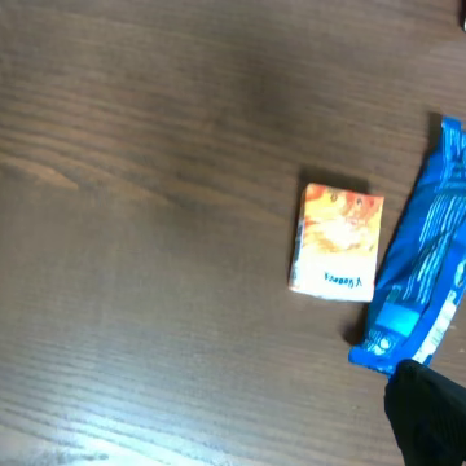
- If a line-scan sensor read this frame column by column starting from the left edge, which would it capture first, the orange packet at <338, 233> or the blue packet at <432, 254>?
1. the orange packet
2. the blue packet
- 1
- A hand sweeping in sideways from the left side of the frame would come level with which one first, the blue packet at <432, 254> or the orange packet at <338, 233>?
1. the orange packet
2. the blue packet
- 1
